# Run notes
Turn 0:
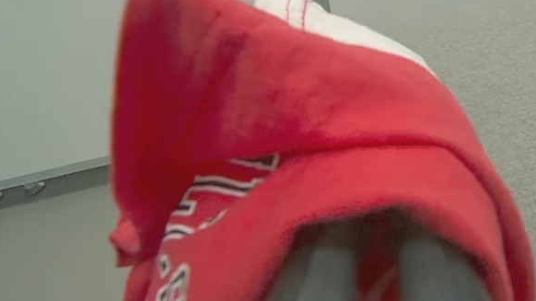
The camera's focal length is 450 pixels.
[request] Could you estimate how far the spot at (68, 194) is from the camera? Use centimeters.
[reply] 100.1
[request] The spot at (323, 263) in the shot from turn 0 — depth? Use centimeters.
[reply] 7.2
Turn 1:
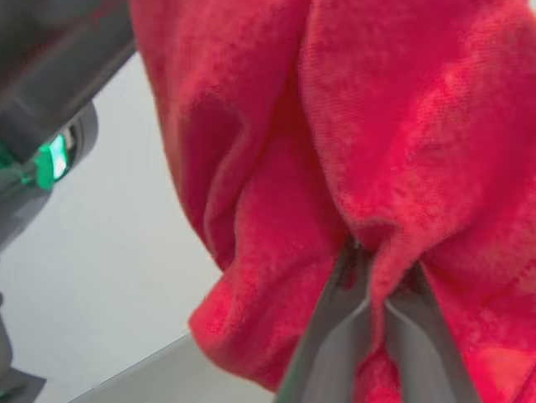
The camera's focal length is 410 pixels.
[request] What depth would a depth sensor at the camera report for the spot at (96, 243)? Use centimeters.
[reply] 67.0
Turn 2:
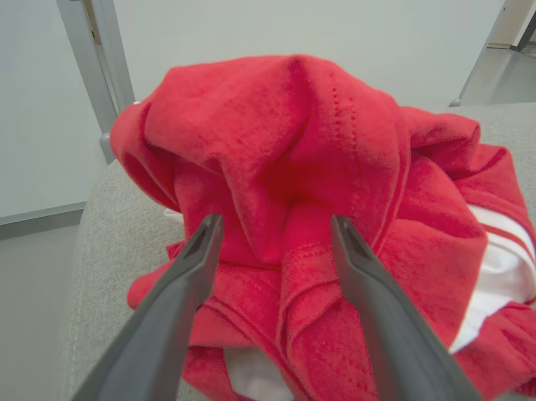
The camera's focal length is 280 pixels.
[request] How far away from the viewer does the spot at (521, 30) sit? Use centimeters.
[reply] 274.4
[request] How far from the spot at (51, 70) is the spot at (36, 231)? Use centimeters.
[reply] 39.9
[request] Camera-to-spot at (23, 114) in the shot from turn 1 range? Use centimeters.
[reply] 11.1
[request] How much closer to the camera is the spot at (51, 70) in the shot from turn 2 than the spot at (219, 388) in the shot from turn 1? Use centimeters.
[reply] 21.1
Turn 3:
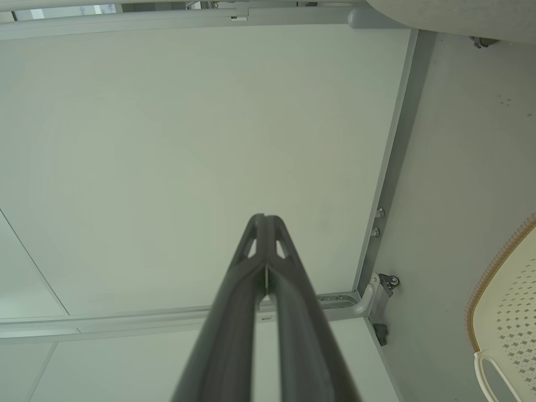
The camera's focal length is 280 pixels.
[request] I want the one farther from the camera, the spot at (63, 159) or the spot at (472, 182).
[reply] spot at (63, 159)
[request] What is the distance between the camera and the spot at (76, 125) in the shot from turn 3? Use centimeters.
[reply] 68.0
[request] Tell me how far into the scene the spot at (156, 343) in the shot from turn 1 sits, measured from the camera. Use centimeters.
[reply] 73.2
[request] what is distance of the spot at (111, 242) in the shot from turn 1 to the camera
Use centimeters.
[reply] 68.3
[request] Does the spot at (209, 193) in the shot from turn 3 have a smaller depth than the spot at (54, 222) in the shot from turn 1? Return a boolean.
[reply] false
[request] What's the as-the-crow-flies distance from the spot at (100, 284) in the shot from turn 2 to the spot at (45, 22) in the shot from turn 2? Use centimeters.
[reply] 46.2
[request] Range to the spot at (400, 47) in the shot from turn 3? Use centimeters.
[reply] 66.7
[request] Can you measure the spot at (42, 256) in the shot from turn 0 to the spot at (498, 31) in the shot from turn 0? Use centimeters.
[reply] 82.7
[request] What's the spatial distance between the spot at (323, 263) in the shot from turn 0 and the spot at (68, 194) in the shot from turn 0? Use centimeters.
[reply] 101.1
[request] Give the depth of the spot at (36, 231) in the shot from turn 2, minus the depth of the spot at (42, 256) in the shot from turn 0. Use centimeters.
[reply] -24.8
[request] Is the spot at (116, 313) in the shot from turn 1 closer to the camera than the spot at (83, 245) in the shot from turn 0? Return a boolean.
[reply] true
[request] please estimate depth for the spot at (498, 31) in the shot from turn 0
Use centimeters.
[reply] 39.7
